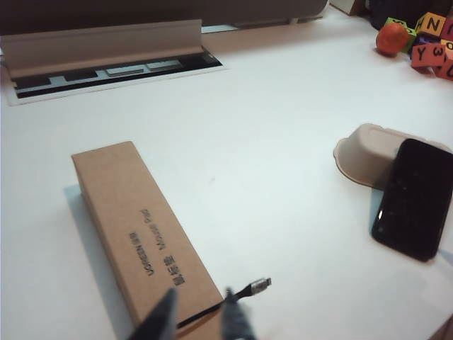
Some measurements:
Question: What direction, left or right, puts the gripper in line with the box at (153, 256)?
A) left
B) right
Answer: A

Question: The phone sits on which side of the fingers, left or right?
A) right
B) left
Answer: A

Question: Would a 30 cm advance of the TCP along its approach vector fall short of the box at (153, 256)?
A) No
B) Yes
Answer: A

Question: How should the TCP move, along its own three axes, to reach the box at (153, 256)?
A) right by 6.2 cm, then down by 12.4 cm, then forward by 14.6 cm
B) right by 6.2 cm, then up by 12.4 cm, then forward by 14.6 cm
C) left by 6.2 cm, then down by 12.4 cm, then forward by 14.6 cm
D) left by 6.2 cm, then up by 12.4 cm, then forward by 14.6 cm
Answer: C

